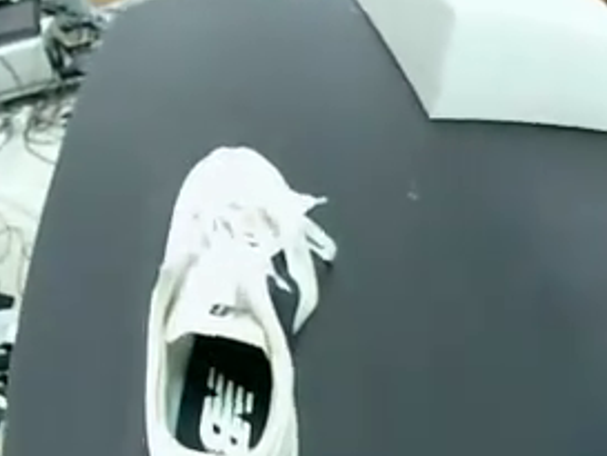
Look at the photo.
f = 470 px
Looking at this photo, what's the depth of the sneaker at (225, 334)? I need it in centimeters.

Approximately 23.1 cm.

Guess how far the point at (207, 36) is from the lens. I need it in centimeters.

Approximately 60.9 cm.

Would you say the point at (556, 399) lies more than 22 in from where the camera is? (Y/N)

N.

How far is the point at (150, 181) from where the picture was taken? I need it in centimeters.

Approximately 42.7 cm.

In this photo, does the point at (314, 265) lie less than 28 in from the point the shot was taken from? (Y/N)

Y.

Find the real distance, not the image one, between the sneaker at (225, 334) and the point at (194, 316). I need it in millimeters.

Approximately 20 mm.

